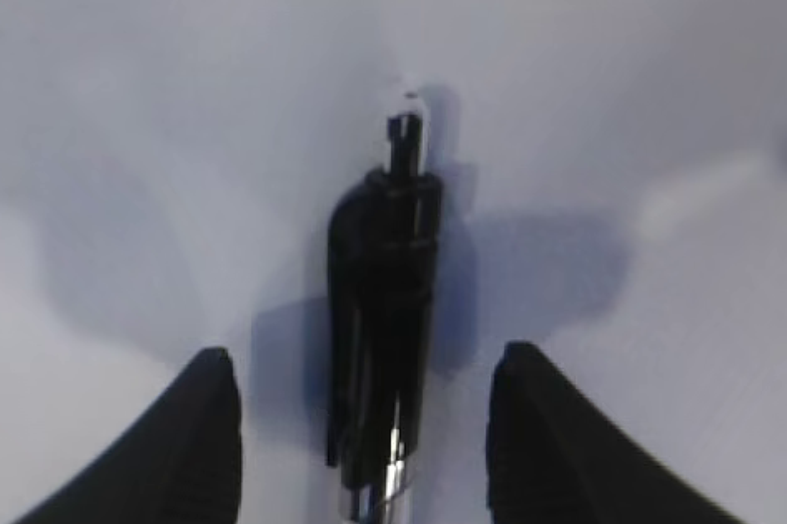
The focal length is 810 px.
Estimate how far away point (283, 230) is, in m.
0.124
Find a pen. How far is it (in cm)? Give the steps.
Location: (381, 331)
Edge pixels: (329, 364), (425, 373)
Span in the image = √((425 − 329)² + (373 − 364)²) = 96 px
Physical span ≈ 1.5 cm
Depth = focal length × physical span ÷ span in the image = 810 × 1.5 ÷ 96 = 12.7 cm
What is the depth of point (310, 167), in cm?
12.1
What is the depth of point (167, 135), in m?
0.119
